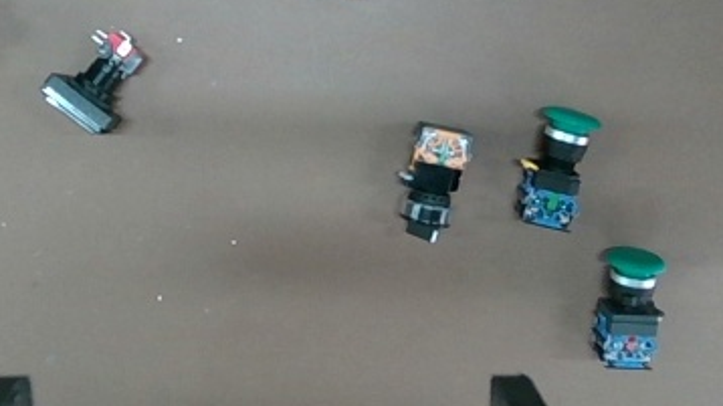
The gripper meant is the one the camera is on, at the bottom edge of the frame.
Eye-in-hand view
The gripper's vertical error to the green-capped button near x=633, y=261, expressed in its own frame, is 0.079 metres down.
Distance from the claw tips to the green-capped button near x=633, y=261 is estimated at 0.429 metres.
